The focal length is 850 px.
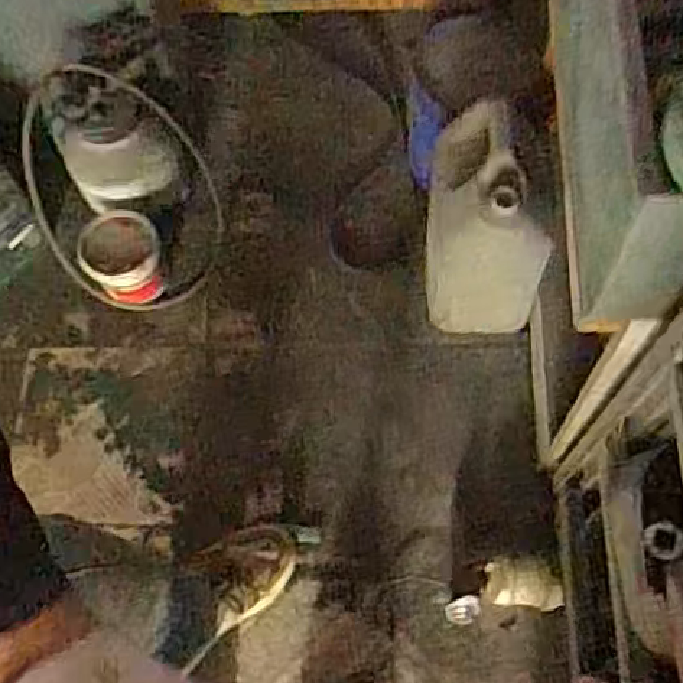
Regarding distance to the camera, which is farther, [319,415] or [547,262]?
[319,415]

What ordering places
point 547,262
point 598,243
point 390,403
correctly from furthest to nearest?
1. point 390,403
2. point 547,262
3. point 598,243

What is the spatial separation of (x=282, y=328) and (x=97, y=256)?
327 millimetres

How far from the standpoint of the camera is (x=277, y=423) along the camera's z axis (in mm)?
1431

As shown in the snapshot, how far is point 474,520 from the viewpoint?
127.5 centimetres

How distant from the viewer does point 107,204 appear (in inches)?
58.60

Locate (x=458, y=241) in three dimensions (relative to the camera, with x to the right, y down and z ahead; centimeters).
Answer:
(16.2, -13.7, 117.9)

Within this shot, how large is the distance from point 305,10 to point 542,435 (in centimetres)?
93.5

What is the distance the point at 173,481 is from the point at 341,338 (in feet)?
1.22

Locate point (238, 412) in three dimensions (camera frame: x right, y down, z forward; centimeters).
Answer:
(-17.3, 12.0, 144.4)

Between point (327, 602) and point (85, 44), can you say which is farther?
point (85, 44)

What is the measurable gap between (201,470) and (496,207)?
0.65 metres

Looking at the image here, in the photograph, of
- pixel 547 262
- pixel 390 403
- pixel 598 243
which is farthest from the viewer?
pixel 390 403

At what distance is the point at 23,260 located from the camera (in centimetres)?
152.6

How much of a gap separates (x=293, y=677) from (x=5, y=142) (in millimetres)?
963

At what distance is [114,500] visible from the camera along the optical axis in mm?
1365

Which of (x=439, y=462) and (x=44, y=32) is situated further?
(x=44, y=32)

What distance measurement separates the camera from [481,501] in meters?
1.29

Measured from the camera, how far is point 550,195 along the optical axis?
3.604 ft

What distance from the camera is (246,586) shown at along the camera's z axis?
119.6 cm

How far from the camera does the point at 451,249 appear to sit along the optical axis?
1.19 meters

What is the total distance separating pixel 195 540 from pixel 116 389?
31.4 cm

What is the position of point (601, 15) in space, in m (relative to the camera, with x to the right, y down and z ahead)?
(0.246, -0.308, 0.810)
